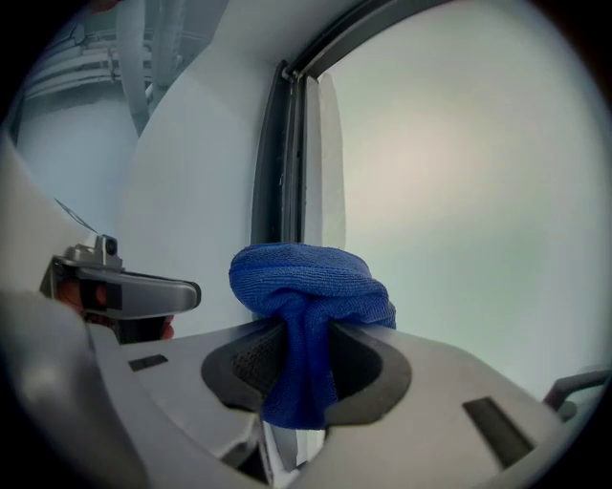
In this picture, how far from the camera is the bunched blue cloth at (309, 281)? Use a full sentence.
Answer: The camera is separated from the bunched blue cloth at (309, 281) by 8.6 cm.
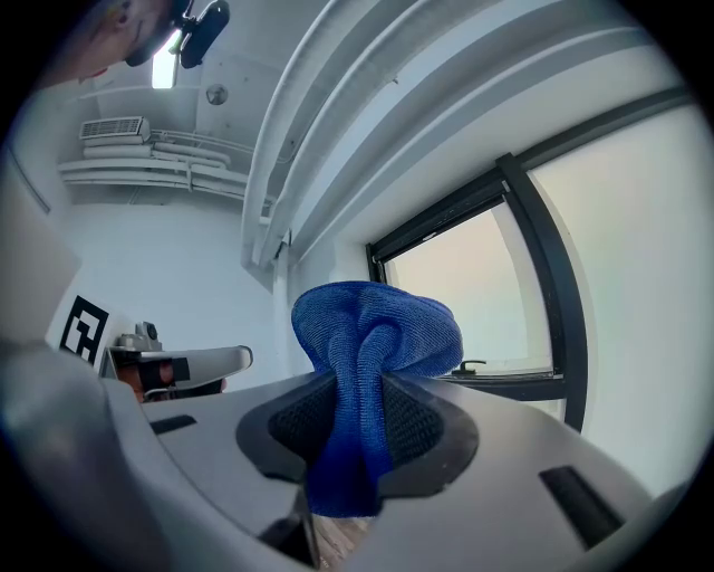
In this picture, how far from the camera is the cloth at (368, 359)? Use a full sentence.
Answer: The camera is separated from the cloth at (368, 359) by 10.0 cm.
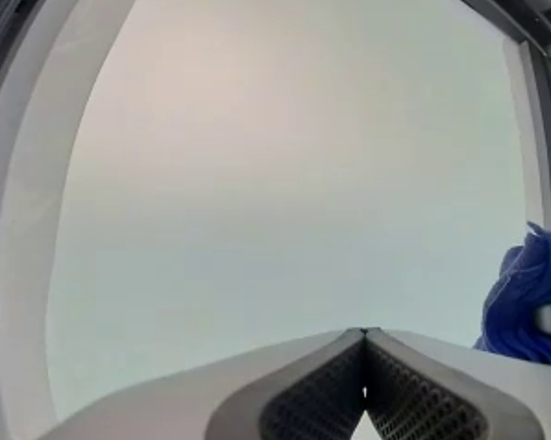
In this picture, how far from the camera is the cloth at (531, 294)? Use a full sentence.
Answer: The camera is separated from the cloth at (531, 294) by 12.6 cm.
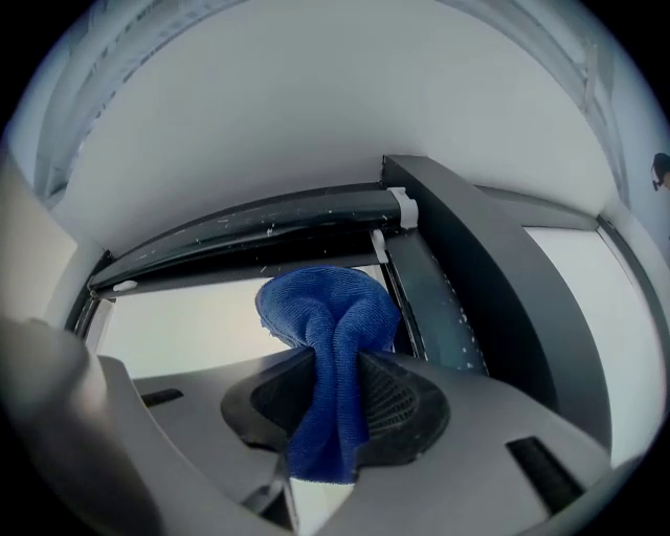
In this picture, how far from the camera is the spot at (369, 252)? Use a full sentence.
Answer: The camera is separated from the spot at (369, 252) by 13.6 cm.
